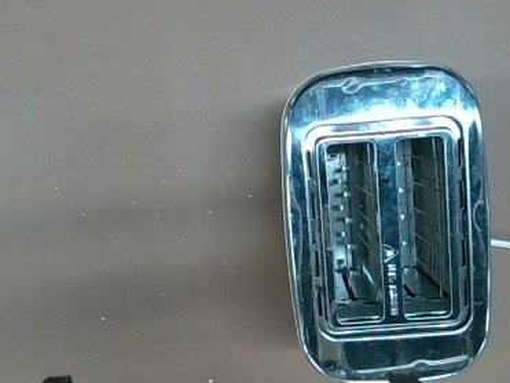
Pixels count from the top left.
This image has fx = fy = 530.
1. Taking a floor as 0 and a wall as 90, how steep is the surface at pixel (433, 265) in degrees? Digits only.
83
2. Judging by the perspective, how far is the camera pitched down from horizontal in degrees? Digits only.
83
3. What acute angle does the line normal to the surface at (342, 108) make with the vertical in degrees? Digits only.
7
